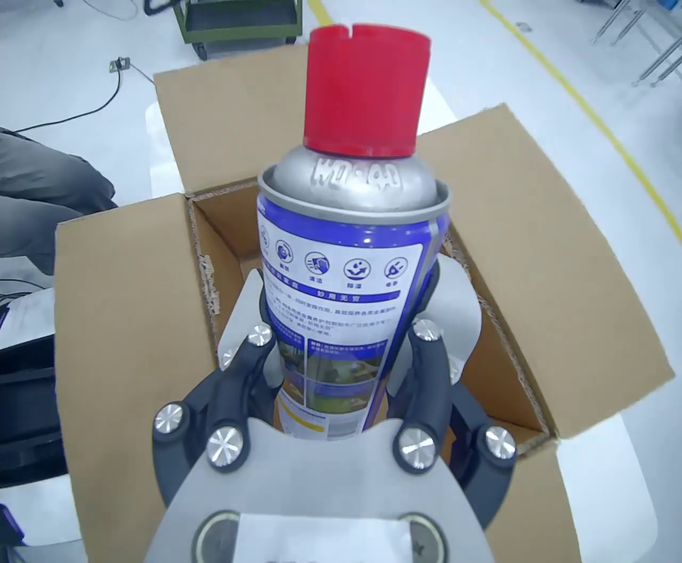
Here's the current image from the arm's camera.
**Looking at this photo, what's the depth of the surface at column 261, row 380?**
~8.5 centimetres

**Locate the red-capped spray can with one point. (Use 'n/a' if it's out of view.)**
column 345, row 230

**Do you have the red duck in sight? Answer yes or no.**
No

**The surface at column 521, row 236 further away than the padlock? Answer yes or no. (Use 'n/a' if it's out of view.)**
n/a

